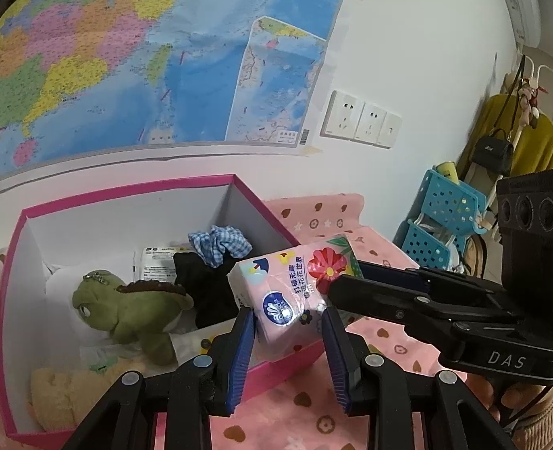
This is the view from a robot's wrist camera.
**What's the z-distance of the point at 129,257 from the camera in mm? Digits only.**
297

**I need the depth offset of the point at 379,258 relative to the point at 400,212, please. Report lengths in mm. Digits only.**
-366

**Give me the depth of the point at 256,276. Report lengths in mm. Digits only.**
121

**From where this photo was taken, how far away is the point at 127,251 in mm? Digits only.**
296

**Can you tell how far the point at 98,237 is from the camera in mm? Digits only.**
258

